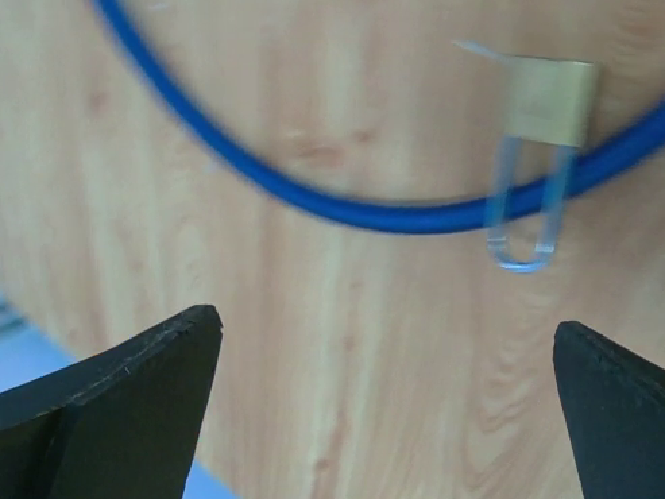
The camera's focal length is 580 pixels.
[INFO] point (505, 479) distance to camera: 275 mm
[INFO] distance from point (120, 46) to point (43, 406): 297 mm
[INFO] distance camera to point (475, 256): 236 mm
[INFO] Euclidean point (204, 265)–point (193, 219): 31 mm
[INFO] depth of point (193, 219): 359 mm
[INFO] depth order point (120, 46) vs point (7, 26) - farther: point (7, 26)
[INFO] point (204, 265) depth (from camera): 371 mm
